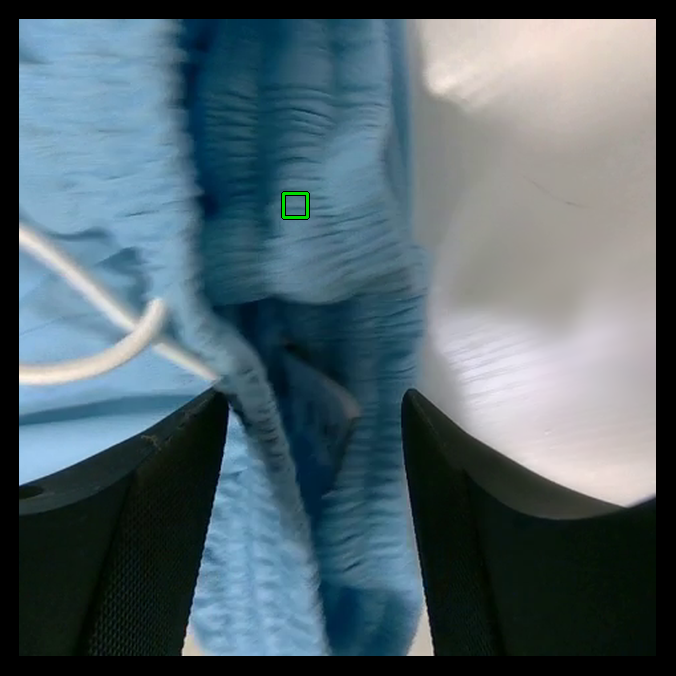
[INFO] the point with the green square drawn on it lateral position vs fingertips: left by 0.5 centimeters
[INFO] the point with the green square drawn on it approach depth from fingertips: 3.5 centimeters
